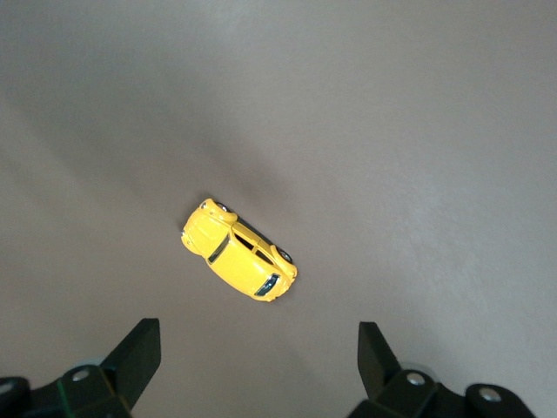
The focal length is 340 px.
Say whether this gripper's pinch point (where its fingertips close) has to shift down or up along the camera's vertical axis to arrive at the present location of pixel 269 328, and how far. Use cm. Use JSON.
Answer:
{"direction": "down", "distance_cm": 4.7}

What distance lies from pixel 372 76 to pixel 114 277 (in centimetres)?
29.1

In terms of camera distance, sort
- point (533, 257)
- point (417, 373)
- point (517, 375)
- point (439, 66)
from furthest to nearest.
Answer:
point (517, 375), point (533, 257), point (439, 66), point (417, 373)

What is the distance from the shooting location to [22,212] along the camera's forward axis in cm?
31.1

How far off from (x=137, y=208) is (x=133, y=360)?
0.664 ft

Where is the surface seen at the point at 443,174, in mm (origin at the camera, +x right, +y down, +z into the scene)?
(135, -32, 279)

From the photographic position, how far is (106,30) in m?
0.273

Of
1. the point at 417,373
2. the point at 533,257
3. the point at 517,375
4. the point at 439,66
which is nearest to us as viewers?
the point at 417,373

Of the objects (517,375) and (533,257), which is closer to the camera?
(533,257)

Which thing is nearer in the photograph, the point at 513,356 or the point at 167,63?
the point at 167,63

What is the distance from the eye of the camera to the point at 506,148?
271 millimetres

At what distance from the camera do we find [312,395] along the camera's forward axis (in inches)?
12.98

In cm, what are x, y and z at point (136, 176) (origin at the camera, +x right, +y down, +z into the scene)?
(-12.8, -3.2, 29.7)

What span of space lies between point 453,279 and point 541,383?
0.134 metres

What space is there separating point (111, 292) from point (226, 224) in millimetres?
142

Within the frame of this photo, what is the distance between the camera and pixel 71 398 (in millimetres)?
95

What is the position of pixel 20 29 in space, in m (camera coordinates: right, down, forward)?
(-0.215, -0.151, 0.277)

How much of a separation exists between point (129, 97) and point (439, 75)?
0.253 meters

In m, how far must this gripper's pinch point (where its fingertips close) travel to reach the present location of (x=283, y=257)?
0.129

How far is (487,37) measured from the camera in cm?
25.6

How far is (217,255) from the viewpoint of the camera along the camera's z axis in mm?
271

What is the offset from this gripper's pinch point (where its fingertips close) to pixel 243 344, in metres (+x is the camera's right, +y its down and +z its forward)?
(-0.026, 0.064, 0.159)

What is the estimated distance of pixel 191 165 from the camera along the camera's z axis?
29.2 centimetres

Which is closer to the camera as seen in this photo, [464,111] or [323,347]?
[464,111]

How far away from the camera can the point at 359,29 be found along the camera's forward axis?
0.261 meters

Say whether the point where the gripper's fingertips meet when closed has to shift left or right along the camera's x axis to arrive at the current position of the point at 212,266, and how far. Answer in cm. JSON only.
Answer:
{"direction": "left", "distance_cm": 4.5}

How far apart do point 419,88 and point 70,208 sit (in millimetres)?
321
